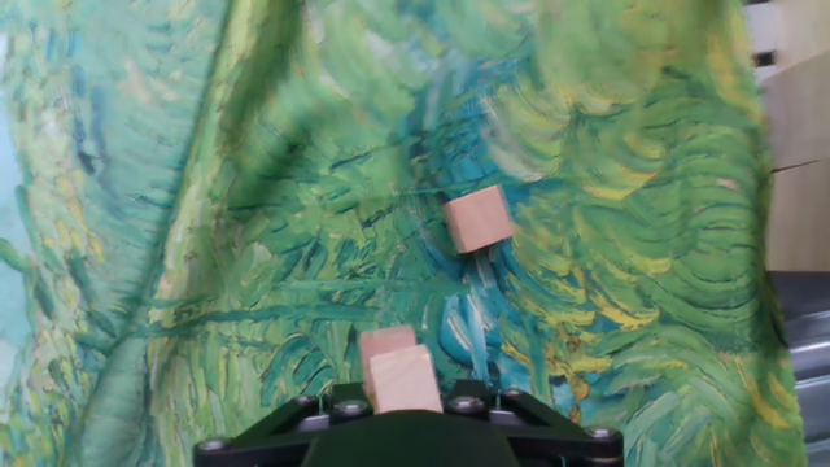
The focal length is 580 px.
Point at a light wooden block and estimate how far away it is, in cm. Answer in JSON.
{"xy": [381, 341], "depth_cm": 32.4}
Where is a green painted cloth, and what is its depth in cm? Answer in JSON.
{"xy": [252, 135], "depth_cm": 33.4}
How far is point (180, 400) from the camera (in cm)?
33.5
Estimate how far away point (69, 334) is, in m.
0.332
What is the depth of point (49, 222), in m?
0.334
